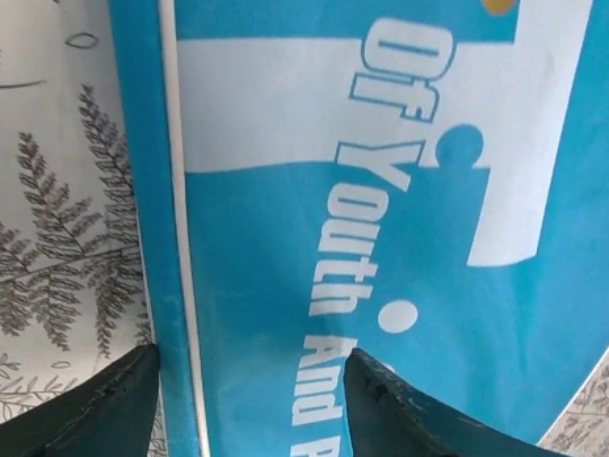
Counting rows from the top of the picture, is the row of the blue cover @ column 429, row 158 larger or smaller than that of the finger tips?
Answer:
smaller
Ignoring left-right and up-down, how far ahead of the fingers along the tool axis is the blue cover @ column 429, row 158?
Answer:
2.5 centimetres
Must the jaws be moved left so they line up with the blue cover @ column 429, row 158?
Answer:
no
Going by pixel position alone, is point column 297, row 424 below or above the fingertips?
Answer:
below
